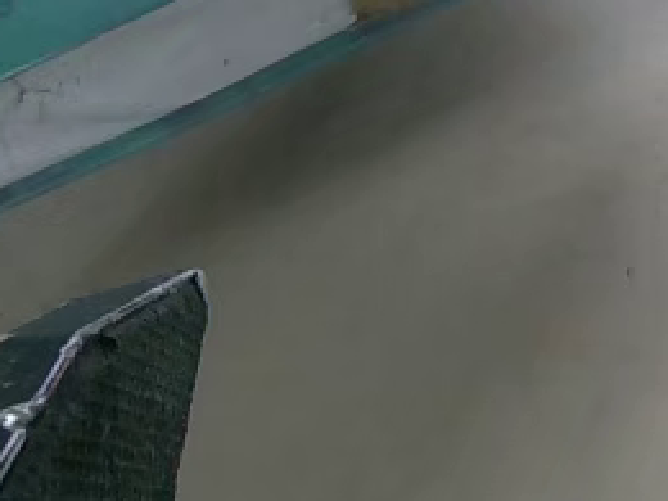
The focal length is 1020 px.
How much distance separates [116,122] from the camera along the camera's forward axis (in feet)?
0.513

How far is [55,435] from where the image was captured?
7.4 centimetres

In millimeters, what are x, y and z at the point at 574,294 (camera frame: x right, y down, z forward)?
(42, 8, 176)

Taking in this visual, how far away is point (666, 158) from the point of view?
0.611ft

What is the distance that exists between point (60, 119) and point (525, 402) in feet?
0.278

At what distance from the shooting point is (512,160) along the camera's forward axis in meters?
0.190

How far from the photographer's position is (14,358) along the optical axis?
0.257 ft

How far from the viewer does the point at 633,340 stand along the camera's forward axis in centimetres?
17.0

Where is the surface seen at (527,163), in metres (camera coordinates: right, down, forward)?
(0.037, -0.017, 0.190)

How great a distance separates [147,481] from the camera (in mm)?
89

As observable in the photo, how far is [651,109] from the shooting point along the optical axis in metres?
0.192

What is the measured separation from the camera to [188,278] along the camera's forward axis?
10.0 centimetres

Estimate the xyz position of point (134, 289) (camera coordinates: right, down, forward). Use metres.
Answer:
(-0.018, 0.003, 0.095)

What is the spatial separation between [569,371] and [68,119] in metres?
0.089
